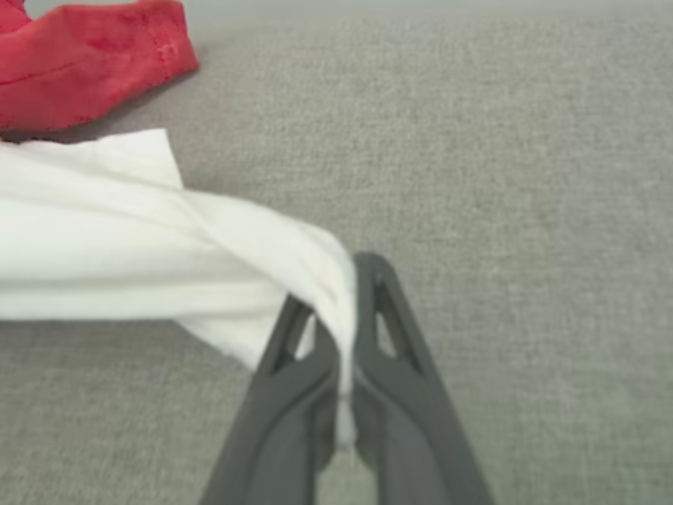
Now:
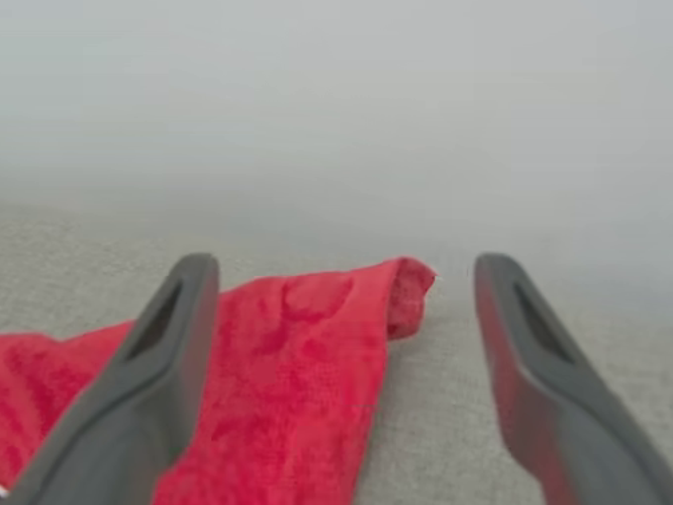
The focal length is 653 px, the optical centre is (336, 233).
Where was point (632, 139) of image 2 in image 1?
out of view
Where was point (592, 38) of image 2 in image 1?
out of view
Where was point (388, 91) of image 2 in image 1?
out of view
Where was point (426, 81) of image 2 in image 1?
out of view
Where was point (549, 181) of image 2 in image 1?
out of view
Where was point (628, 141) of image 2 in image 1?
out of view
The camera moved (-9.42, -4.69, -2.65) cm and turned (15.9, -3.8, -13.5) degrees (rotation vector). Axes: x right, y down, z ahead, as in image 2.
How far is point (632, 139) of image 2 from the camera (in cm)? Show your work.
In image 1: out of view, so can't triangulate
Depth by eye ≈ 42.1 cm
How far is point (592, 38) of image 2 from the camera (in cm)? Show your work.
In image 1: out of view, so can't triangulate
Depth by eye ≈ 39.0 cm
